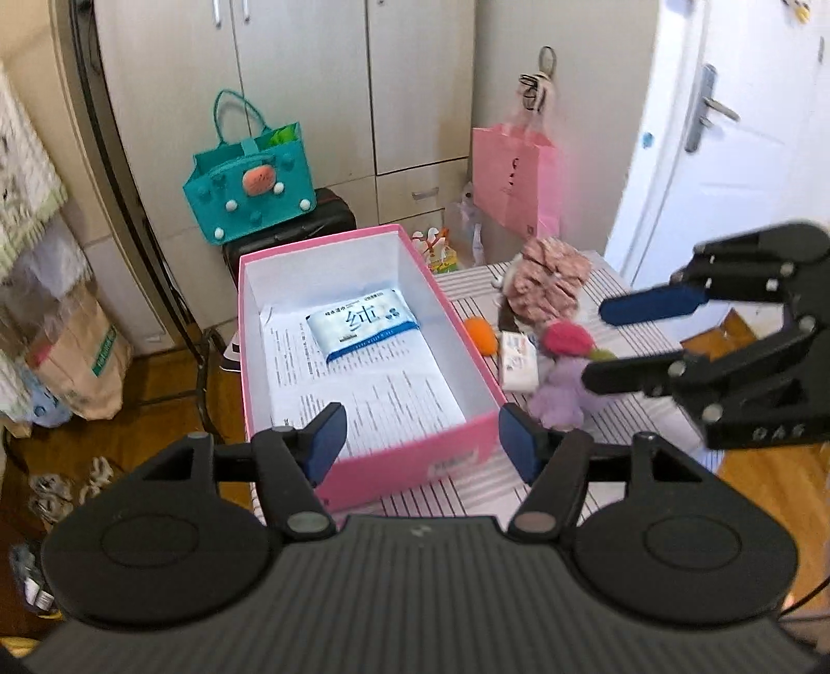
Suppose the blue-and-white tissue pack at pixel column 364, row 321 gets the label 'larger item' and the pink paper bag at pixel column 517, row 188 gets 'smaller item'. Is that labeling mistaken? yes
Scanned at equal distance, which of the pink paper bag at pixel column 517, row 188 or the blue-and-white tissue pack at pixel column 364, row 321 would fill more pixels of a time-of-flight sensor's image? the pink paper bag
To move the teal bag at pixel column 249, row 185 toward the frame edge it is already nearest, should the wrist yaw right or left? right
For someone facing the lens head-on, which arm, right or left, would have to reach across their body to touch the teal bag at pixel column 249, row 185? left
